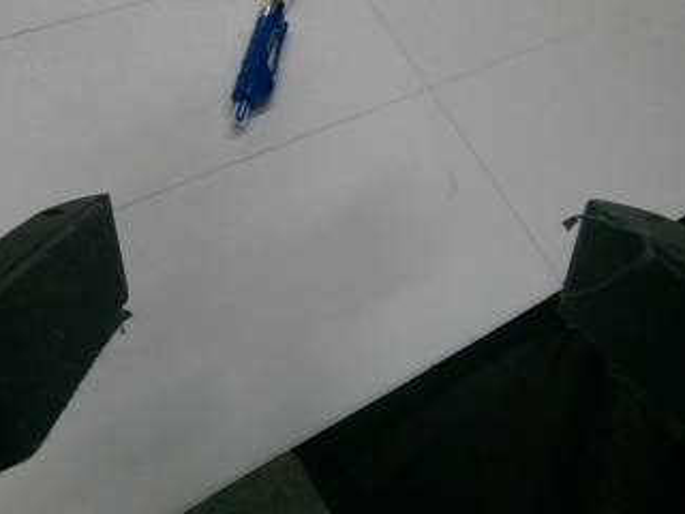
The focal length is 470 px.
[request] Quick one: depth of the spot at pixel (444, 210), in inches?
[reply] 7.9 inches
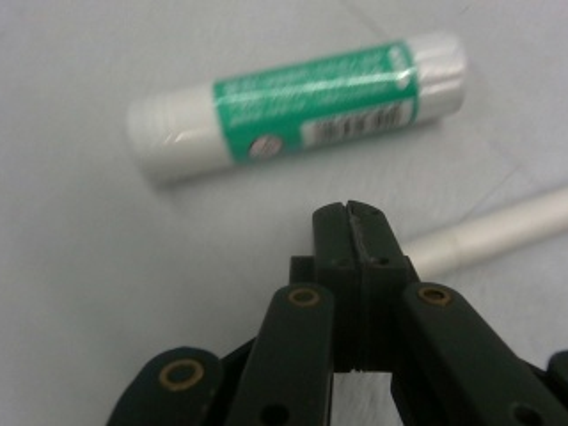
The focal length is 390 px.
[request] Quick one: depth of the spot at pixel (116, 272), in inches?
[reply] 5.1 inches
